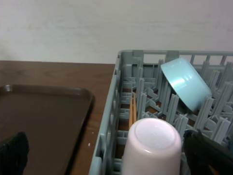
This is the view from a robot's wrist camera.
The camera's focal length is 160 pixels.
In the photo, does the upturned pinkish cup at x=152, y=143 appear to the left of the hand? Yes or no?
no
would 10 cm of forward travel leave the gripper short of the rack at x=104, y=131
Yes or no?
no
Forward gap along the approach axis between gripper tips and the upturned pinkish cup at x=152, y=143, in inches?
Close to 2.2 in.
